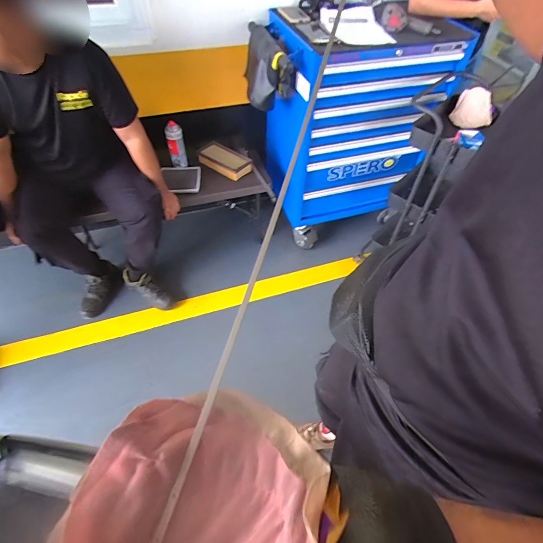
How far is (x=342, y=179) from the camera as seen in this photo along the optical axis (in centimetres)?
159.6

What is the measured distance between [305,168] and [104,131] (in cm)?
77.9

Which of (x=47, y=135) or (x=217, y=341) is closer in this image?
(x=47, y=135)

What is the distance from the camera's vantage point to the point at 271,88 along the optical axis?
4.099 feet

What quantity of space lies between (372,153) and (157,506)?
1577mm

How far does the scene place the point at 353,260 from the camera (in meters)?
1.787

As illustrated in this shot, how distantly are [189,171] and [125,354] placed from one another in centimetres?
85.6

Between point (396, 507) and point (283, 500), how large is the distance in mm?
65

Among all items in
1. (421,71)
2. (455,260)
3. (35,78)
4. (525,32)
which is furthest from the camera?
(421,71)

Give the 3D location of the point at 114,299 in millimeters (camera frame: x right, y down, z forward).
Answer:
(-713, 125, 1561)

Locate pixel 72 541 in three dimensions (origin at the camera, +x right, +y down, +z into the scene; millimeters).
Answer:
(-102, 139, 177)

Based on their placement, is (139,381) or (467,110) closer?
(467,110)

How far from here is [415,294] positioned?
13.38 inches

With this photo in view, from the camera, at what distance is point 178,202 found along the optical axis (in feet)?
4.580

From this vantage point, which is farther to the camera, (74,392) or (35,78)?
(74,392)

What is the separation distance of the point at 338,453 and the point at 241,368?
104.7 centimetres

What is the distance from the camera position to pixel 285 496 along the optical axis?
0.199 metres

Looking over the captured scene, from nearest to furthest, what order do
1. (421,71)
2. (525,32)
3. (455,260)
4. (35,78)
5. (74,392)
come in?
(455,260)
(525,32)
(35,78)
(421,71)
(74,392)

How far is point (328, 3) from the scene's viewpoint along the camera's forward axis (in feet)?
4.271

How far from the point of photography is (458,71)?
1.303m

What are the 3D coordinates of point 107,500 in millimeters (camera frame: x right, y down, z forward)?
(-91, 128, 192)

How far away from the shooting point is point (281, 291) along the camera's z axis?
1.672 meters

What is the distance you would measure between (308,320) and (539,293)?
1512 millimetres
